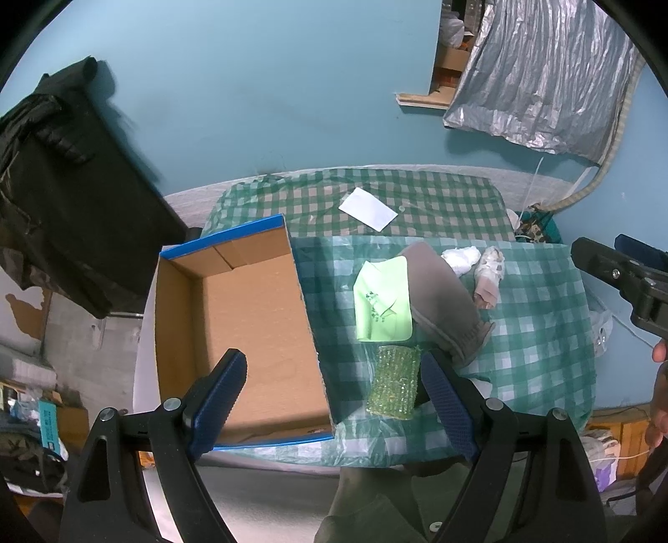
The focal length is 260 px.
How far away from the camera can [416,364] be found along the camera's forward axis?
324 millimetres

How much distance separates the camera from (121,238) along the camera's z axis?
70.1 cm

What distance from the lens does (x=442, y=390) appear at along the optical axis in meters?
0.086

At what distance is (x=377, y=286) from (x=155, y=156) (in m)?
0.978

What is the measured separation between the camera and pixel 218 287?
0.445m

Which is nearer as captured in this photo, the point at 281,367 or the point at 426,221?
the point at 281,367

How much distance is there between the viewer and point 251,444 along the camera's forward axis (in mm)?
254

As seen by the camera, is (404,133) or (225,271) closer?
(225,271)

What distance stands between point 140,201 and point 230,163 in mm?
419

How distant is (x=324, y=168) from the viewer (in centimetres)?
93.8

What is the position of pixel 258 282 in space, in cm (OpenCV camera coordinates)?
(-13.2, 0.3, 44.4)

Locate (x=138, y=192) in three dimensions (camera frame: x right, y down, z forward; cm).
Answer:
(-79.0, -36.1, 77.4)

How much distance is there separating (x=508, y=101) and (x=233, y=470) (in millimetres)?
1704

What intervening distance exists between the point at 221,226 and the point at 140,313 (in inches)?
25.85

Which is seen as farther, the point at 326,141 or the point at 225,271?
the point at 326,141

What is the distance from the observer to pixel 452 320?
0.342 metres

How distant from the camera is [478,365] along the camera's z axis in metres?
0.361

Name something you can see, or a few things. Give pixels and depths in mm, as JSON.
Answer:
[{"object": "box", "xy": [234, 334], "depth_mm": 408}]
